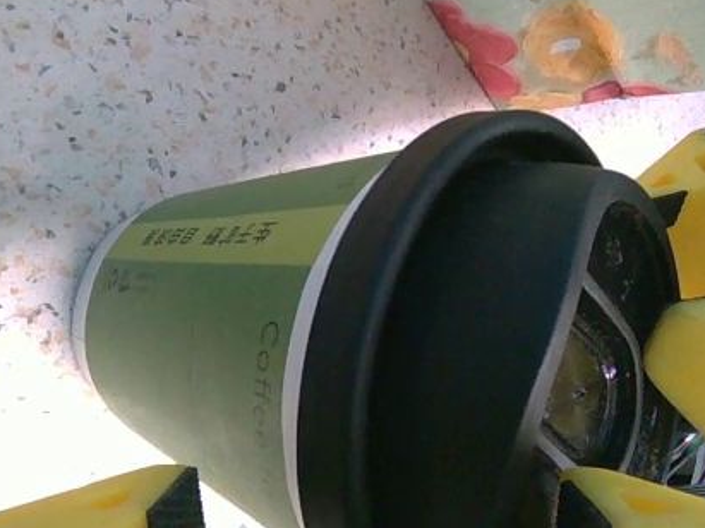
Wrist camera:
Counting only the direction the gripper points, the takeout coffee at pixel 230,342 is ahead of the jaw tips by 0.8 inches.
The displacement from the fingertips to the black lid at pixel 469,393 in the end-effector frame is 0.5 inches to the right, 0.8 inches up and 0.1 inches back.
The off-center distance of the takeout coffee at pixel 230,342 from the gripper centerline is 0.9 inches to the left.
